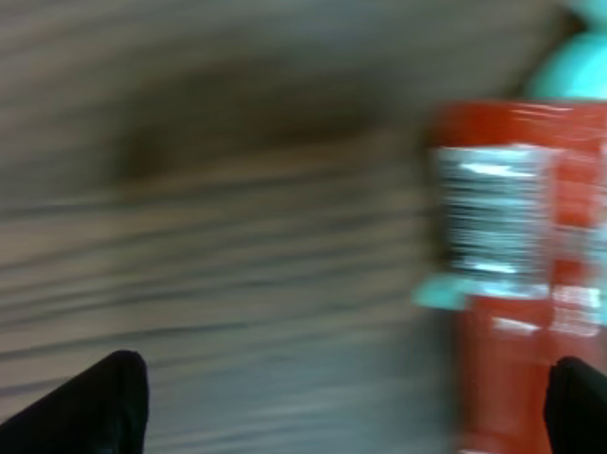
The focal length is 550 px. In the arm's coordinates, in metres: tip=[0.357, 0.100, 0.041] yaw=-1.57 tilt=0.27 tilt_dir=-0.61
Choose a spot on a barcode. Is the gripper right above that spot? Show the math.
Barcode: at (494, 177)
Going straight down, the gripper lands at: (322, 281)
Offset right in the picture ≈ 0.032 m
Offset up in the picture ≈ 0.032 m
Picture right, in the arm's axes = (cos(yaw), sin(yaw)) = (cos(-1.57), sin(-1.57)) = (0.001, -1.000)
Picture up, in the arm's axes = (-sin(yaw), cos(yaw)) = (1.000, 0.001)
Move = offset right × picture right + offset up × picture up = 0.032 × (0.001, -1.000) + 0.032 × (1.000, 0.001) = (0.032, -0.032) m
Target = tip + move = (0.357, 0.100) + (0.032, -0.032) = (0.389, 0.068) m
Distance to move = √(0.032² + (-0.032)²) = 0.045 m
Lined up (within 0.02 m)? 0.045 ≥ 0.02, so no
